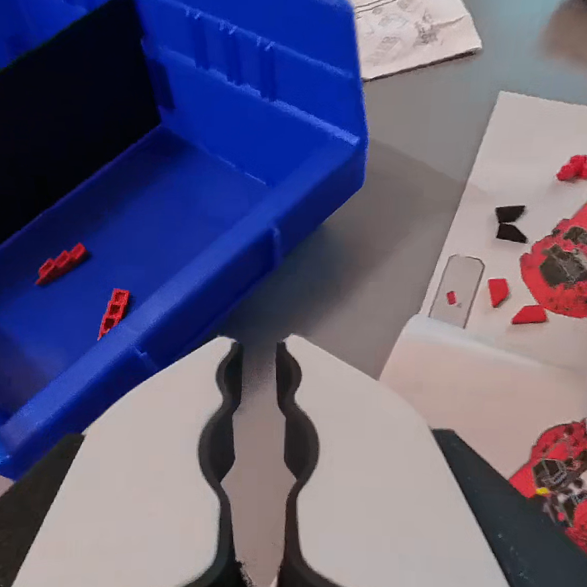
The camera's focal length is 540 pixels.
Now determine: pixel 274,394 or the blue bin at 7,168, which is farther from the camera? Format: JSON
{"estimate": "blue bin at 7,168"}

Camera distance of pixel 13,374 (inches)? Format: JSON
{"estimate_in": 9.8}

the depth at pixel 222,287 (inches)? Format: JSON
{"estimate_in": 8.8}

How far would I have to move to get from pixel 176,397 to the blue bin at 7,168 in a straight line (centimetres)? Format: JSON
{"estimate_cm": 23.8}

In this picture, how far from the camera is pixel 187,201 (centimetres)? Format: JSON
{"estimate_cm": 31.3}

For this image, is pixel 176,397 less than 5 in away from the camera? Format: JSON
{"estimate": true}

